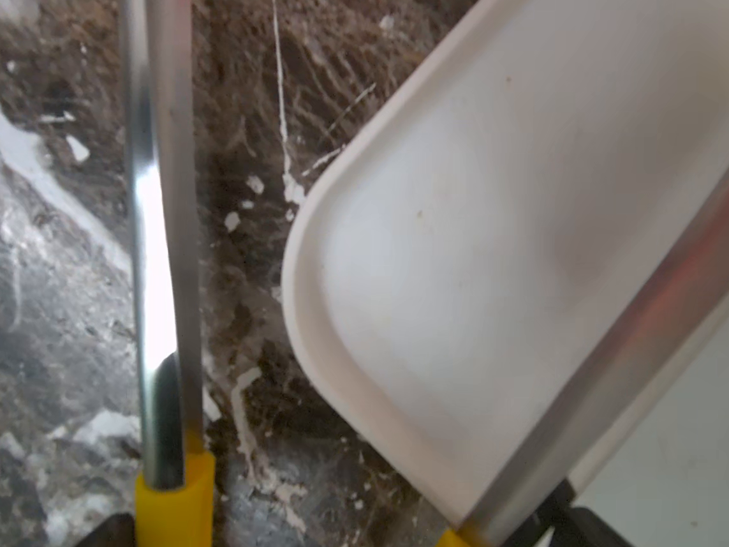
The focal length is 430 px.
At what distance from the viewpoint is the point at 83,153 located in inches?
3.95

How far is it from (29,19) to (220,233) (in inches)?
2.38

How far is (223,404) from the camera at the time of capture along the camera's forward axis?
4.39 inches

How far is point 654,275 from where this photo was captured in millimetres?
122

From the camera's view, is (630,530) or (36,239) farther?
(630,530)

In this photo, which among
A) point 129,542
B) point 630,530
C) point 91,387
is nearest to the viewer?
point 129,542

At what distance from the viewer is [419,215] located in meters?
0.111

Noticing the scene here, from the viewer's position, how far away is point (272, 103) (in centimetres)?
10.5

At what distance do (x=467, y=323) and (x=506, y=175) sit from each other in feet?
0.122

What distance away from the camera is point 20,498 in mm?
107

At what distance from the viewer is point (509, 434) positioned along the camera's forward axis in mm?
122

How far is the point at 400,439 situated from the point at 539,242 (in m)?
0.062

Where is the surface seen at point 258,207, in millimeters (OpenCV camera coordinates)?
(-27, -15, 107)

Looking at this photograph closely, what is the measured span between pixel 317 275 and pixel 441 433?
5.4cm

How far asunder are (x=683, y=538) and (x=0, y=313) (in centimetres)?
20.3

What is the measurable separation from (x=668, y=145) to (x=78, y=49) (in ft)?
0.490

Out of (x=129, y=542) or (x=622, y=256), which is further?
(x=622, y=256)

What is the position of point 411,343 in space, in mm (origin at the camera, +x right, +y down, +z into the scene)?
(12, 18, 115)

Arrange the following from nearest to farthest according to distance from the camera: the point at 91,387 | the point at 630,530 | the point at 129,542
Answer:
the point at 129,542, the point at 91,387, the point at 630,530

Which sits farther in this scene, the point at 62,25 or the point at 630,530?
the point at 630,530

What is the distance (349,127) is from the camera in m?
0.108

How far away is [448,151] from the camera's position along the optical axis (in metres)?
0.111

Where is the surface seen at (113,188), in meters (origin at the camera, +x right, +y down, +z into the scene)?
(-0.061, -0.019, 0.102)
